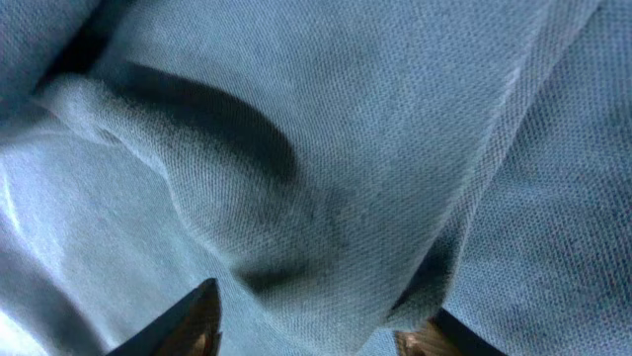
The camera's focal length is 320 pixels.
The arm brings its fingertips to the cloth at (354, 157) by translating the gripper 1.2 centimetres to the right, 3.7 centimetres up and 1.6 centimetres forward.
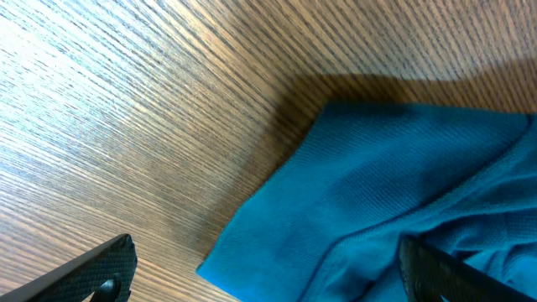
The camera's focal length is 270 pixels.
The arm brings its fingertips to the blue cloth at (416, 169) by translating the gripper 6.4 centimetres to the right, 1.4 centimetres up and 3.1 centimetres forward.
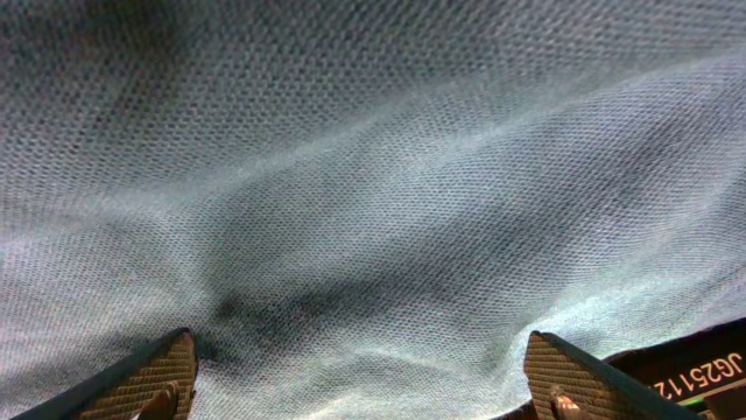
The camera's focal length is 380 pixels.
The arm brings its fingertips to the cloth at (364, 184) by translating the gripper 0.1 centimetres to the left, 4.2 centimetres up and 0.5 centimetres forward.
